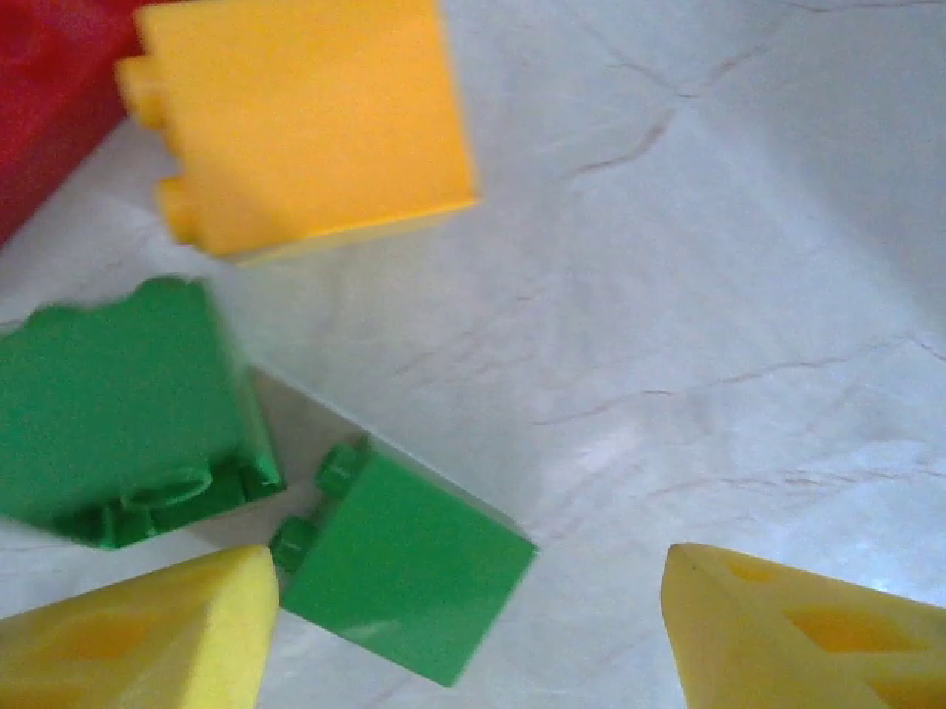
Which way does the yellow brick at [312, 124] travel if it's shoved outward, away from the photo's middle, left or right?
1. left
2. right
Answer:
1
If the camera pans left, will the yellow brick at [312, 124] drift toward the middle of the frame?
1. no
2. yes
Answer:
2
